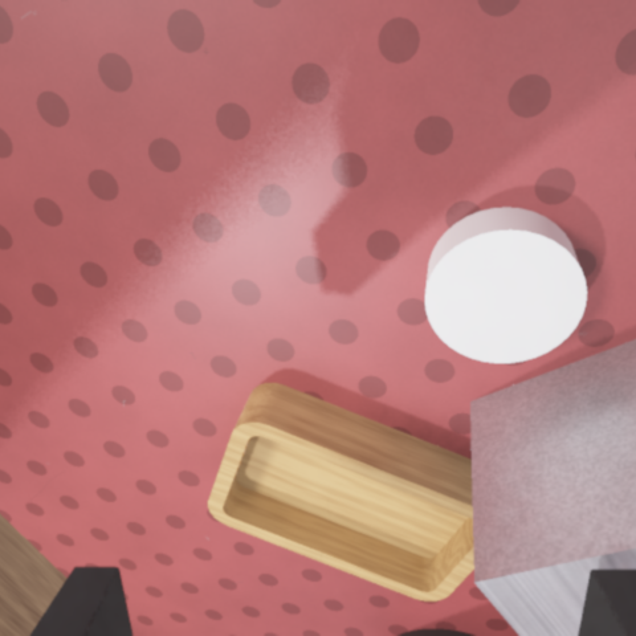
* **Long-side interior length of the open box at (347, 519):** 78 mm
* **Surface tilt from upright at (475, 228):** 0°
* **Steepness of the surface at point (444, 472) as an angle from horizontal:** 90°
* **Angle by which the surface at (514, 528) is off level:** 90°
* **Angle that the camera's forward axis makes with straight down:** 35°
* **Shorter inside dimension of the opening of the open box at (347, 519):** 43 mm
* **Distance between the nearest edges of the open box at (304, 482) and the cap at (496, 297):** 45 mm
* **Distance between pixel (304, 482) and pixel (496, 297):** 101 mm
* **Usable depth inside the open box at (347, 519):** 13 mm
